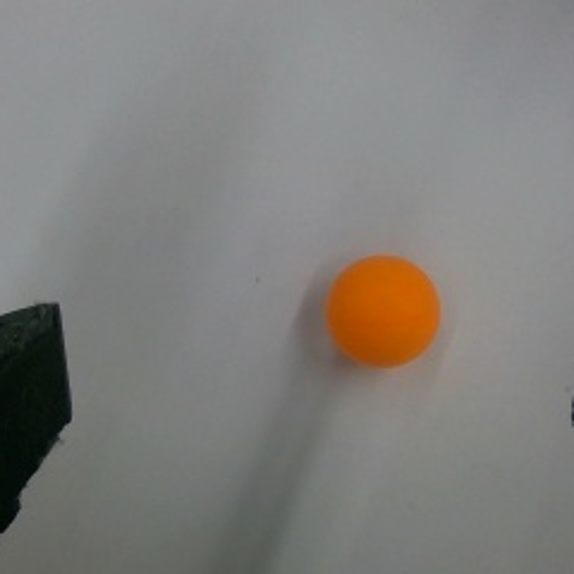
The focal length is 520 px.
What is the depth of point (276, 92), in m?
0.24
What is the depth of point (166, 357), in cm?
21.9
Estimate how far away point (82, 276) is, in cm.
23.1
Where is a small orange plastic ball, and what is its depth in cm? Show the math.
Pixel: (383, 312)
Endpoints: (326, 310), (441, 310)
Apparent size = 441 - 326 = 115 px
Real size ≈ 4.0 cm
Depth = focal length × real size / apparent size = 520 × 4.0 / 115 = 18.1 cm
